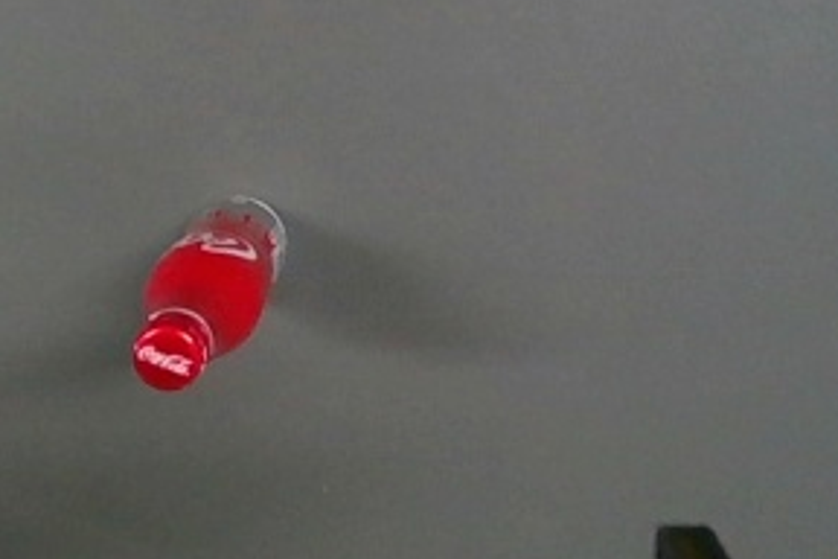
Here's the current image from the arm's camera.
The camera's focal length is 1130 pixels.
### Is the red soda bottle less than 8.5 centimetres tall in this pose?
no

